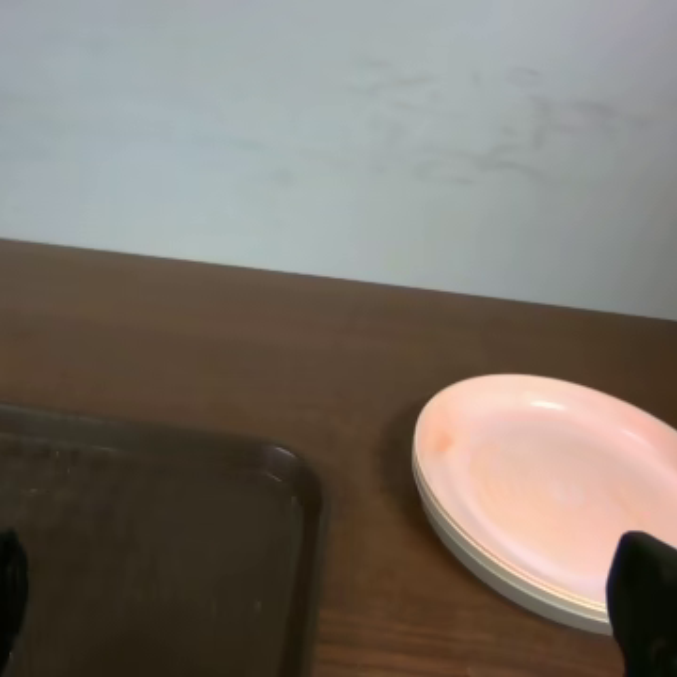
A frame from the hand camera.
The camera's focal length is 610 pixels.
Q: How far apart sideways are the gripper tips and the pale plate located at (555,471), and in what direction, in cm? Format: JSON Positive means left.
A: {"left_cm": -14.7}
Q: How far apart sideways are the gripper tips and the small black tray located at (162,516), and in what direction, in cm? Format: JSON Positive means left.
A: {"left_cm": 8.3}
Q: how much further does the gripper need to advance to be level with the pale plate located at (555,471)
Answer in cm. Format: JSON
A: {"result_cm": 23.5}
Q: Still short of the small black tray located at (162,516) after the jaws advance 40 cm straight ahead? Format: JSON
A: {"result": false}
